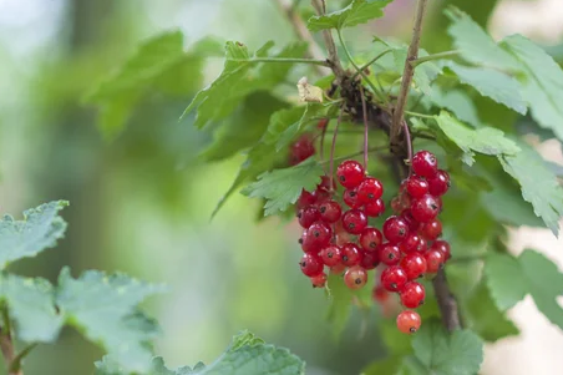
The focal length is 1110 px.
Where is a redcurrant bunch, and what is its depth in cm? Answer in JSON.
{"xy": [373, 243], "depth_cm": 42.9}
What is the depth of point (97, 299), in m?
0.355
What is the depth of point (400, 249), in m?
0.430
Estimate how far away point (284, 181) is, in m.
0.429
